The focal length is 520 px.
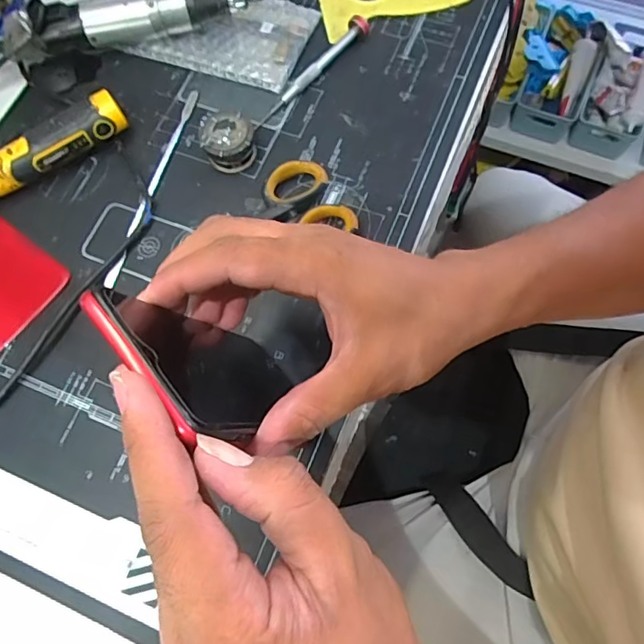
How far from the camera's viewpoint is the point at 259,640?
141 millimetres

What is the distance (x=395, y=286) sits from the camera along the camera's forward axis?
232 millimetres

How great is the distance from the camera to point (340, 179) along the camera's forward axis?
377 millimetres

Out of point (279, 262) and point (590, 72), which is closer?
point (279, 262)

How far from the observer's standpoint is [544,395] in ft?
1.701

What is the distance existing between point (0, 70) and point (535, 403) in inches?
22.02

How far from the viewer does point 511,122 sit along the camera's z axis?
92.9 centimetres

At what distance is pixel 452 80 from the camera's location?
403 millimetres

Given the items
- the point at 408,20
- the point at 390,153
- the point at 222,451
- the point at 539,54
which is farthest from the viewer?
the point at 539,54

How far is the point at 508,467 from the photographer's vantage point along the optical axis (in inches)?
20.88

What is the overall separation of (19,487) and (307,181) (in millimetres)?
271

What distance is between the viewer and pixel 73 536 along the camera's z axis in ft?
0.995

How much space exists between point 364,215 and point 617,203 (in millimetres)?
156

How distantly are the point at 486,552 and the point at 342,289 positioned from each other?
32.8cm

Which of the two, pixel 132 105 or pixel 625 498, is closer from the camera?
pixel 625 498

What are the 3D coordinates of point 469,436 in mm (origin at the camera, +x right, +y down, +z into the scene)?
(169, 131, 597)

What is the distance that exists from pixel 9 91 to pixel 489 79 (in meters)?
0.375

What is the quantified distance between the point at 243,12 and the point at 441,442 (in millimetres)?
470

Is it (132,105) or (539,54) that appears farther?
(539,54)

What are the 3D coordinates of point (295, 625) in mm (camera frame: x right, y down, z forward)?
(-8, 87, 149)

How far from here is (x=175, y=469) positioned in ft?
0.510

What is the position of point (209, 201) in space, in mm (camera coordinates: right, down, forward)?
(-81, -86, 374)

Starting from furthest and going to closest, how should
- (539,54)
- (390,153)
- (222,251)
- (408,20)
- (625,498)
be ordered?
(539,54)
(408,20)
(390,153)
(625,498)
(222,251)
